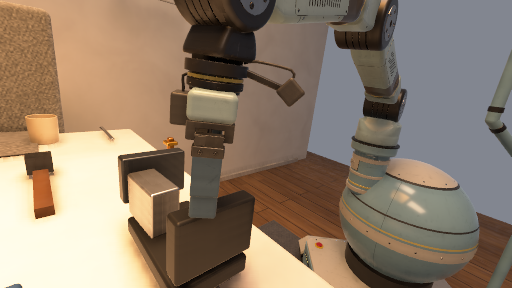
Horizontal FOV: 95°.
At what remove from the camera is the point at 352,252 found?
1.136m

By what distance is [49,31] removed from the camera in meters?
0.908

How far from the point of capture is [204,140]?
22.4 cm

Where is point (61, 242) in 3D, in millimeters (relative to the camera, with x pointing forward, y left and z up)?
(414, 341, -173)

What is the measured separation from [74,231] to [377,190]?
0.983 meters

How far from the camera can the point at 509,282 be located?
1452 millimetres

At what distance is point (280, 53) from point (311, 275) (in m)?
2.379

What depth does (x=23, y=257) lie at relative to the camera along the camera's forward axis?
0.375m

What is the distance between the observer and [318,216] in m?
1.938

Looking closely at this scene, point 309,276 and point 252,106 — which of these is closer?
point 309,276

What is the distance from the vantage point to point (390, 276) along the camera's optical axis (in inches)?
38.81

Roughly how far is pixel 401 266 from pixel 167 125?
169.6 centimetres

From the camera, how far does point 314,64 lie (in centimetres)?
290.0

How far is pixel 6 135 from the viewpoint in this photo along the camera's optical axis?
2.844ft

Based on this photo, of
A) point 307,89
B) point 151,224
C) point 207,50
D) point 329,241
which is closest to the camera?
point 207,50

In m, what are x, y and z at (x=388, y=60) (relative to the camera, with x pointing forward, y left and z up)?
(0.639, -0.359, 0.226)

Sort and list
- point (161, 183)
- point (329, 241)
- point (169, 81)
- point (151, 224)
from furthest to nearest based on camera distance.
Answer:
1. point (169, 81)
2. point (329, 241)
3. point (161, 183)
4. point (151, 224)

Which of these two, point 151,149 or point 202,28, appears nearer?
point 202,28

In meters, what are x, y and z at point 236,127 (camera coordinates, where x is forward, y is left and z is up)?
(2.344, 0.194, 0.164)

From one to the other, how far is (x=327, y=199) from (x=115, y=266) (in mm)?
2094

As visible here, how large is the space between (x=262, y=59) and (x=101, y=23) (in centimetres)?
135.1

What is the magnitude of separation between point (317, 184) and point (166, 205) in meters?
2.330

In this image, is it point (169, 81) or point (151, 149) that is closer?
point (151, 149)
